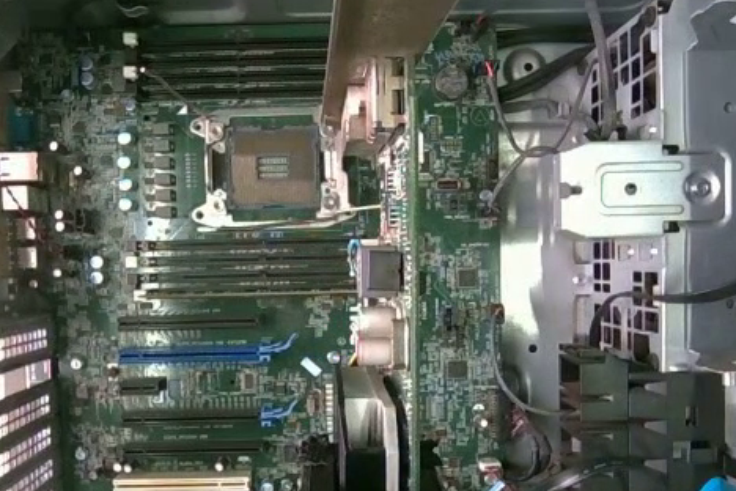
<question>What's the range from the camera to the silver bracket located at (625,189)? Report lengths in centimeters. Reply in plain English.</question>
<answer>The z-distance from the camera to the silver bracket located at (625,189) is 31.3 cm.</answer>
<question>Does the silver bracket located at (625,189) stretch wider than 9 cm? (yes/no)</question>
<answer>no</answer>
<question>The silver bracket located at (625,189) — how long is it? Report lengths in centimeters. Reply in plain English.</question>
<answer>The maximum extent of the silver bracket located at (625,189) is roughly 8.9 cm.</answer>
